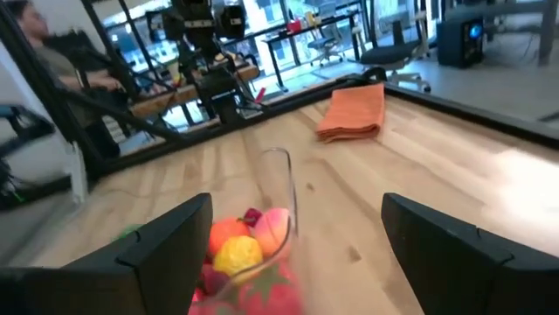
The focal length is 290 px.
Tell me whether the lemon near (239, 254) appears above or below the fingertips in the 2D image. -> below
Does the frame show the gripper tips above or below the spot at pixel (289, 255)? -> above
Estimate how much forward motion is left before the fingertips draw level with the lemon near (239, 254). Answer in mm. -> 123 millimeters
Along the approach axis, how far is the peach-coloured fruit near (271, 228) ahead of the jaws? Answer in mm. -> 152 millimeters
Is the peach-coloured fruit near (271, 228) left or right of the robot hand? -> left
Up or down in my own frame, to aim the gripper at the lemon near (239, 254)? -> down
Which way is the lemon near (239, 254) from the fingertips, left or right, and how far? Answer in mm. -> 47 millimeters to the left
